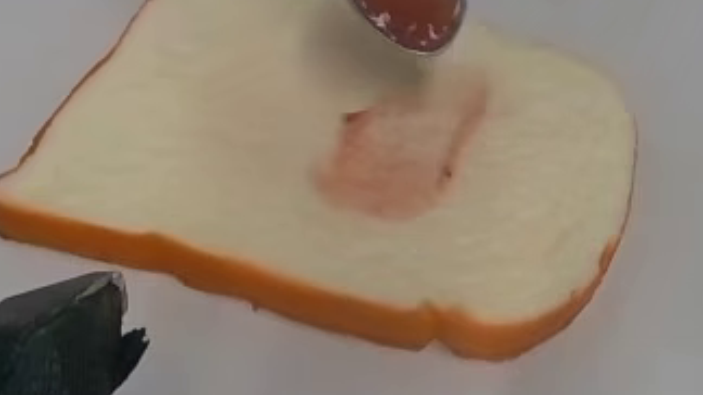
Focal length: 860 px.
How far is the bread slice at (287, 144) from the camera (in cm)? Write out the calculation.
Real size ~ 13.9 cm
Endpoints: (79, 85), (618, 238)
Size in the image = sqrt((618 - 79)**2 + (238 - 85)**2) = 560 px
Depth = focal length * real size / size in the image = 860 * 13.9 / 560 = 21.3 cm
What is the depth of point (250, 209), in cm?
19.7
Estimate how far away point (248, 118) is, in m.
0.22
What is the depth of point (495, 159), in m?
0.21
